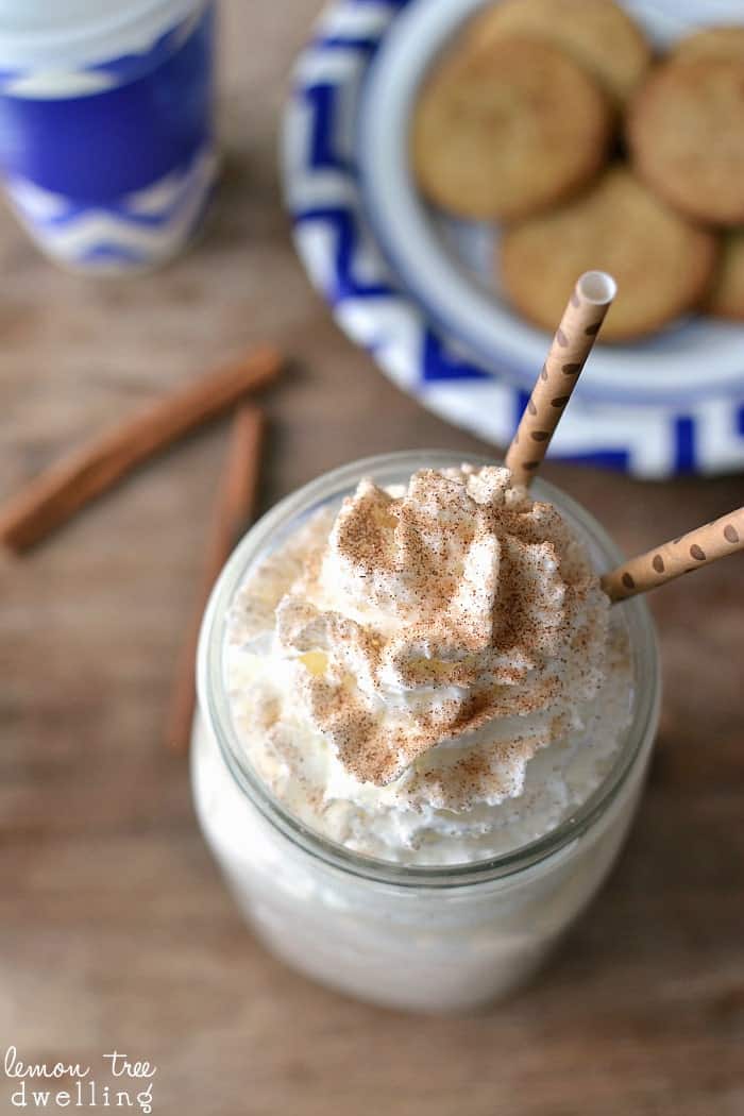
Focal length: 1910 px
width of the jar rim? Give it in centimeters.
8.6 cm
Am I right that the glass mason jar is wider than 5 cm?
yes
How far would I have to move to get from the glass mason jar @ (379, 897) to the polka dot straw @ (560, 372) in a straight line? Give it in centimeters.
11.2 cm
The polka dot straw @ (560, 372) — how wide is it in reality? Give it in centimeters.
0.6 cm
